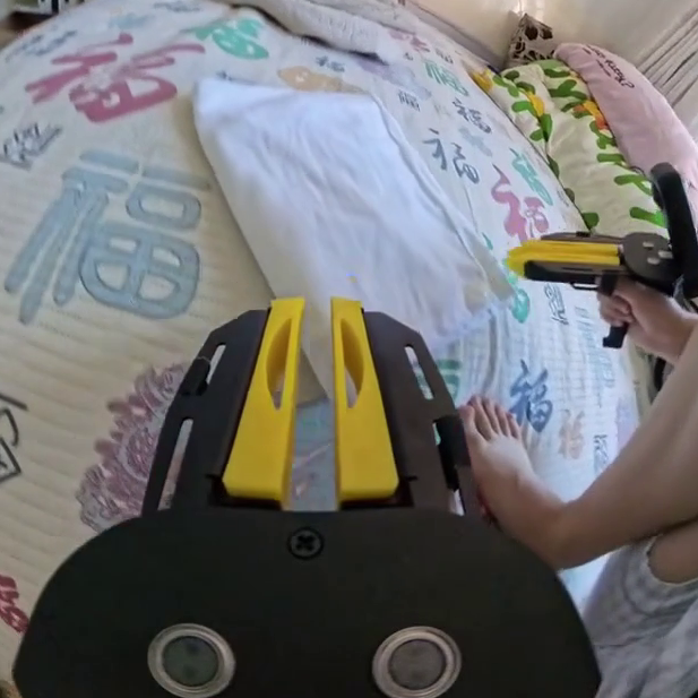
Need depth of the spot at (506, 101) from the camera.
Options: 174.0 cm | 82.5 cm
82.5 cm
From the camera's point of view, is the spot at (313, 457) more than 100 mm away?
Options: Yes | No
Yes
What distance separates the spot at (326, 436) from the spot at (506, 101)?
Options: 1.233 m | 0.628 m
1.233 m
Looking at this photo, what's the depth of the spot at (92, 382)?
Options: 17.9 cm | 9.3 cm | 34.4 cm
17.9 cm
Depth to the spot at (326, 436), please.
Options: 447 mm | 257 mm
257 mm
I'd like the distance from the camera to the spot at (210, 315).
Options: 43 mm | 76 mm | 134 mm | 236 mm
236 mm
